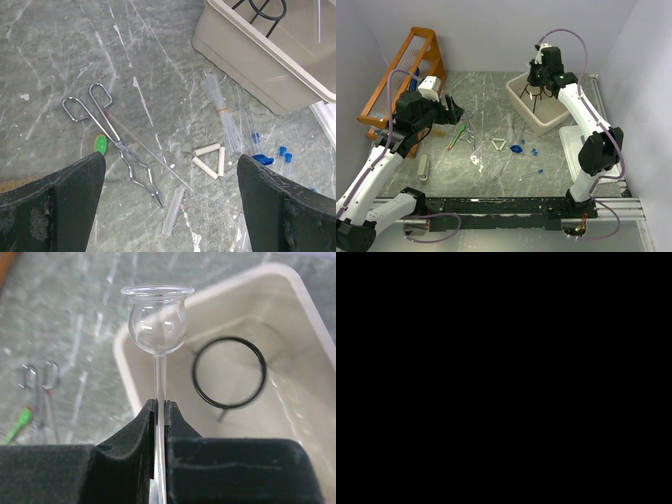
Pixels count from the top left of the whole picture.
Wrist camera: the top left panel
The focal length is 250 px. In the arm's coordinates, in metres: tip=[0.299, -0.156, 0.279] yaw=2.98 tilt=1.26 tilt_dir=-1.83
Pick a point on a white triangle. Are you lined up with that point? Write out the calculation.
White triangle: pixel (209, 159)
Where the gripper would land if lowered vertically: (122, 196)
Error right in the picture ≈ 0.150 m
Error up in the picture ≈ 0.072 m
Picture right, in the arm's axes = (cos(yaw), sin(yaw)) = (cos(2.98), sin(2.98)) = (-0.987, 0.161)
Picture up, in the arm's axes = (-sin(yaw), cos(yaw)) = (-0.161, -0.987)
Move = error right × picture right + error up × picture up = 0.150 × (-0.987, 0.161) + 0.072 × (-0.161, -0.987) = (-0.160, -0.047) m
Goal = tip + move = (0.299, -0.156) + (-0.160, -0.047) = (0.139, -0.203) m
Length of the move = √((-0.160)² + (-0.047)²) = 0.167 m
Lined up (within 0.02 m)? 0.167 ≥ 0.02, so no
